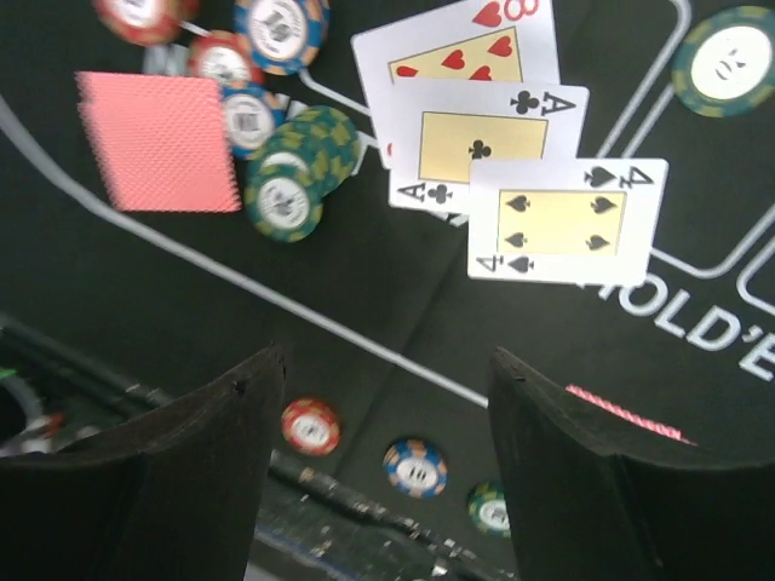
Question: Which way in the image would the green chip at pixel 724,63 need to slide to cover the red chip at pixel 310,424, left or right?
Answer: Left

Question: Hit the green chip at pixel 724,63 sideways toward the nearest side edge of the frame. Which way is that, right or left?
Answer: Right

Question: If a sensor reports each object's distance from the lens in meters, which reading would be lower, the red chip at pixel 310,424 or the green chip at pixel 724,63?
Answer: The green chip

